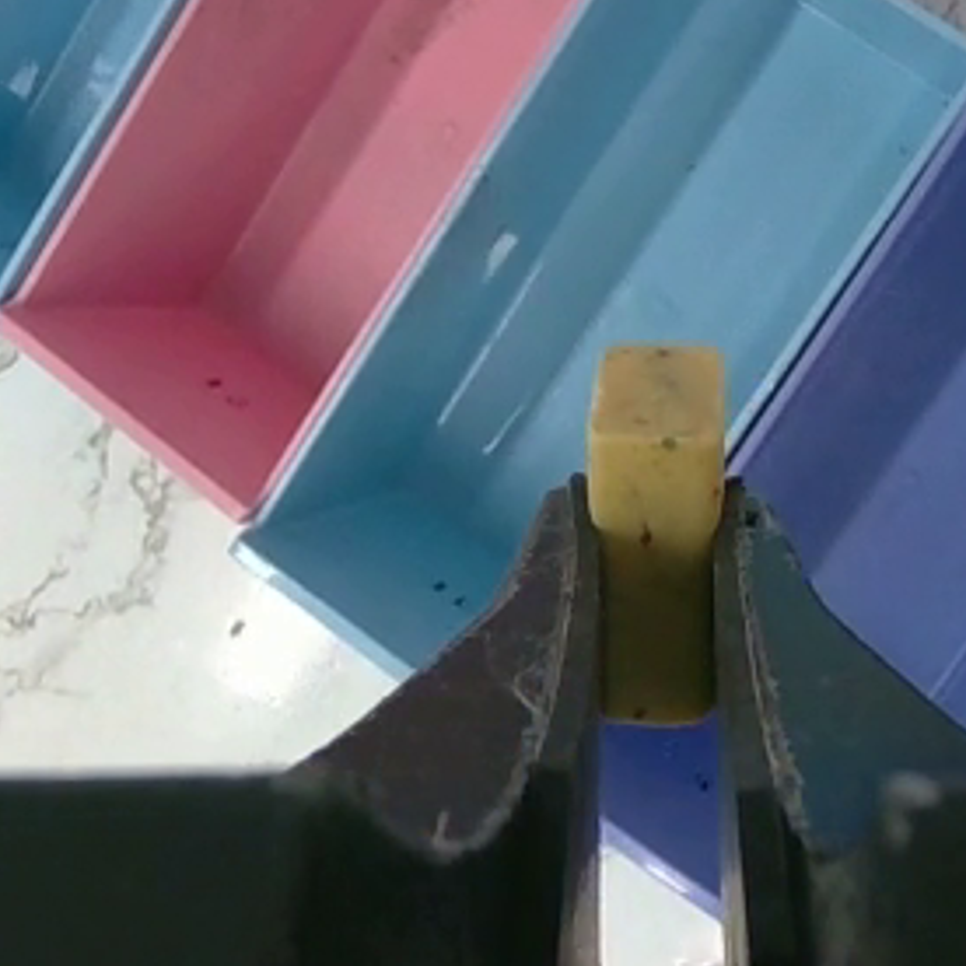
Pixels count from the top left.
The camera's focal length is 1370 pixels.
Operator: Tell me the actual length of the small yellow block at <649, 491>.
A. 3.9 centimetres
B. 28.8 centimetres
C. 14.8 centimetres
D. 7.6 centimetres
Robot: A
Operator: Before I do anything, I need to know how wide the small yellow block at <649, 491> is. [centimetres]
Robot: 1.1 centimetres
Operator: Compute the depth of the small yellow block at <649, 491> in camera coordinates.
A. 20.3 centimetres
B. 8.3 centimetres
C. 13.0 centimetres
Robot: C
